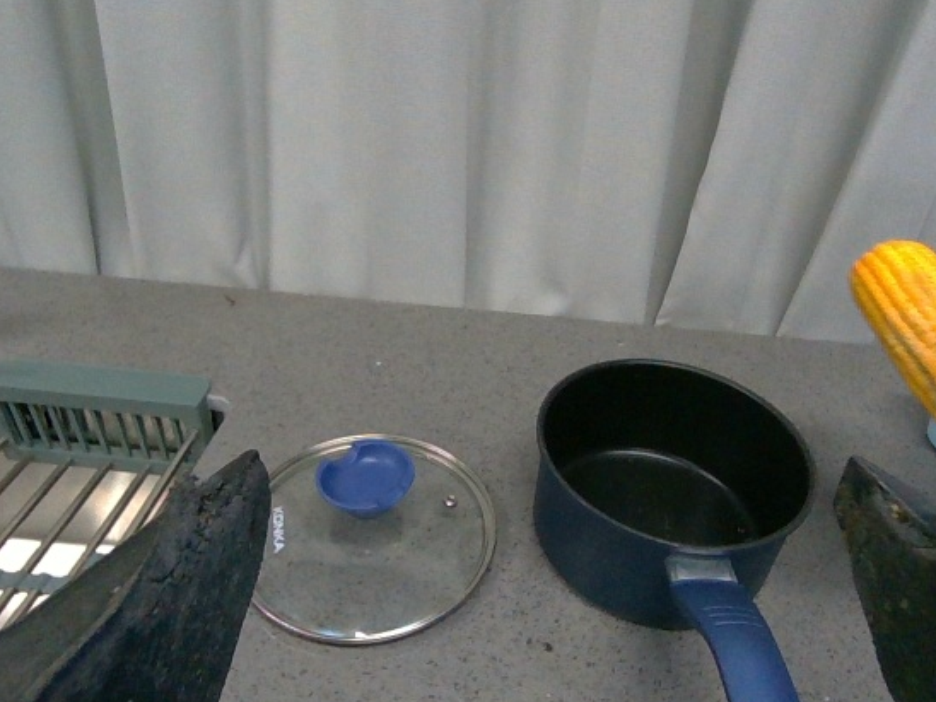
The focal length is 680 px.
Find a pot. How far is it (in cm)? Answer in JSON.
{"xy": [677, 482], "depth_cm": 50.3}
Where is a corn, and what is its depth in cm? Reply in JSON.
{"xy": [912, 298], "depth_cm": 32.6}
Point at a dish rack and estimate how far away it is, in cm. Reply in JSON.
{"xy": [72, 451], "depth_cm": 59.1}
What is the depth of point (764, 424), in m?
0.453
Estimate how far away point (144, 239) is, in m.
0.694
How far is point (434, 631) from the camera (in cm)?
39.8
